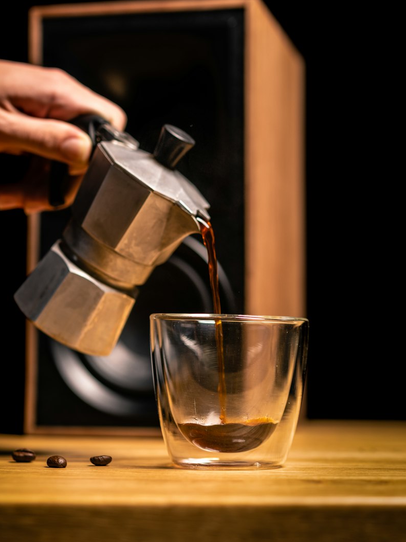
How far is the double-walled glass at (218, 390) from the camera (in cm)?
63.1
